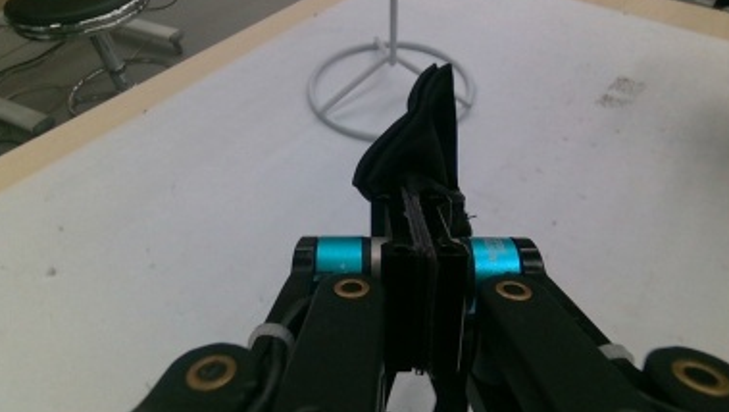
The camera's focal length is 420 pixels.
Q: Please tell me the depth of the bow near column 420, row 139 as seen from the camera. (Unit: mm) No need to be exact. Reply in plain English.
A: The z-distance from the camera to the bow near column 420, row 139 is 112 mm.
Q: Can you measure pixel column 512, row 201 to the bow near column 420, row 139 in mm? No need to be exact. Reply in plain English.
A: The real-world distance between pixel column 512, row 201 and the bow near column 420, row 139 is approximately 176 mm.
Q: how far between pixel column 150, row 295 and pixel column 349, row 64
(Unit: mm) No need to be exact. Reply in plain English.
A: The direct distance between pixel column 150, row 295 and pixel column 349, row 64 works out to 249 mm.
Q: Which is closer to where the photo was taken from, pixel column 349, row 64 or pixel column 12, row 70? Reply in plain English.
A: Of pixel column 349, row 64 and pixel column 12, row 70, the one in front from the camera's view is pixel column 349, row 64.
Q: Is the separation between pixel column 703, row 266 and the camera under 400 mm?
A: yes
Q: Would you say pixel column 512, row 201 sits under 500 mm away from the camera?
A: yes
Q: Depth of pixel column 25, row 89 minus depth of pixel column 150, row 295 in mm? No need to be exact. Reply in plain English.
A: The depth gap between pixel column 150, row 295 and the farther pixel column 25, row 89 is 1238 mm.
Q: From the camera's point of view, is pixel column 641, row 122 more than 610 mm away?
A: no
